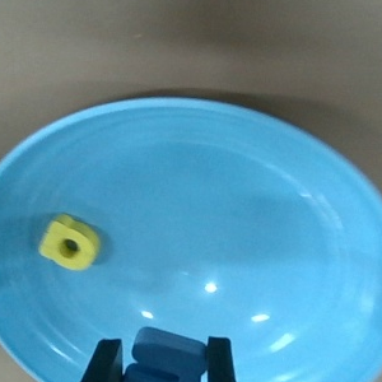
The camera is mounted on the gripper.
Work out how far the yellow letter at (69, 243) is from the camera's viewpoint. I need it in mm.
238 millimetres.

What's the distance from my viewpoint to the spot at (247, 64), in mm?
190 millimetres.

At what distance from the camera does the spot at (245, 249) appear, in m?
0.229 metres.

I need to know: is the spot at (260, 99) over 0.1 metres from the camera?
Yes.

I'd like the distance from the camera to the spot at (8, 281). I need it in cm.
24.0 centimetres.

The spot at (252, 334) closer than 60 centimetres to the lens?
Yes.

